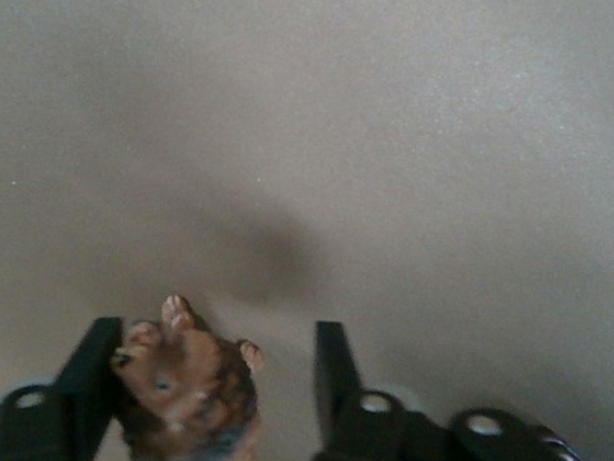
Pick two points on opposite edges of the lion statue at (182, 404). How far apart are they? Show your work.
Real size ~ 3.4 cm
Edges: (124, 404), (257, 404)
Size in pixels = 257 - 124 = 133 px
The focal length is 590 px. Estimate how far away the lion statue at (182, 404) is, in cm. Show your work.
Depth = focal length * real size / size in pixels = 590 * 3.4 / 133 = 15.1 cm
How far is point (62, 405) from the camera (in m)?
0.118
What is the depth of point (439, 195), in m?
0.185
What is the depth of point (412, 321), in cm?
19.1
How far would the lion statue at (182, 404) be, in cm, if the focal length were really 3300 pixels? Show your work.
Depth = focal length * real size / size in pixels = 3300 * 3.4 / 133 = 84.4 cm
